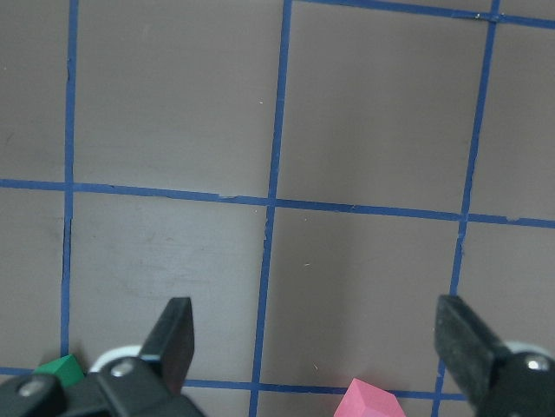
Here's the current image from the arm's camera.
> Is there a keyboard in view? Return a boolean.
false
> Where in the image can you see the table? Answer "null" if you can't see it.
(314, 321)
